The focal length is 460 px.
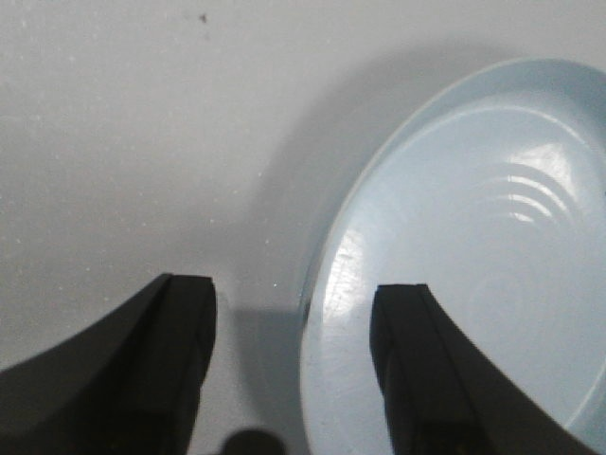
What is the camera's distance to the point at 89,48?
0.409ft

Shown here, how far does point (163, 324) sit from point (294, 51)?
0.303 feet

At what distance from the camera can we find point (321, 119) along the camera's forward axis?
152mm

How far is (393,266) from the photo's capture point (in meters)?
0.168

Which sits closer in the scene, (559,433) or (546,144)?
(559,433)

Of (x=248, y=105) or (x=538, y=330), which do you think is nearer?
(x=248, y=105)

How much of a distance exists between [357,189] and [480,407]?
0.091m

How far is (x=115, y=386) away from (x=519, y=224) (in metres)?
0.166

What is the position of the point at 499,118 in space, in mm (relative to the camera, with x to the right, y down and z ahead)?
(75, -34, 180)

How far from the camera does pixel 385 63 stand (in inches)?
6.22

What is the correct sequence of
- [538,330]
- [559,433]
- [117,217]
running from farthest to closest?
[538,330]
[117,217]
[559,433]

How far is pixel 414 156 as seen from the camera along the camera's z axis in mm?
167

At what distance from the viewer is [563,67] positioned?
175 mm

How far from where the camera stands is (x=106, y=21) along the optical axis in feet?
0.411

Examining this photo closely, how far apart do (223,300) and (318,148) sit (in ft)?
0.189

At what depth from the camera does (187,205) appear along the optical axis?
14.0 centimetres

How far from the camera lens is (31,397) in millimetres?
67

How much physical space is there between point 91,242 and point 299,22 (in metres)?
0.090

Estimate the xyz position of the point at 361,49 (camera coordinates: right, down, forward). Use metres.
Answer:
(0.019, -0.052, 0.154)

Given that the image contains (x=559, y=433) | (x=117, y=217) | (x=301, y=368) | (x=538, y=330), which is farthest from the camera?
(x=538, y=330)

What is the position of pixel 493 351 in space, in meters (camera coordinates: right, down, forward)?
(0.078, 0.060, 0.193)

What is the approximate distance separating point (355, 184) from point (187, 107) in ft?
0.194

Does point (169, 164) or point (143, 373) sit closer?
point (143, 373)
